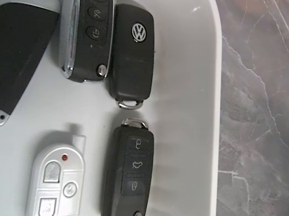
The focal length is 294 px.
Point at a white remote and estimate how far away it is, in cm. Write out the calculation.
Location: (55, 187)
Edge pixels: (30, 189), (81, 196)
Apparent size = sqrt((81 - 30)**2 + (196 - 189)**2) = 51 px
True size ~ 3.0 cm
Depth = focal length * true size / apparent size = 294 * 3.0 / 51 = 17.3 cm
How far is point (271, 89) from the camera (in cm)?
35.0
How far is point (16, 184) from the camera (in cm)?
17.5
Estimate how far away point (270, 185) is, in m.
0.340
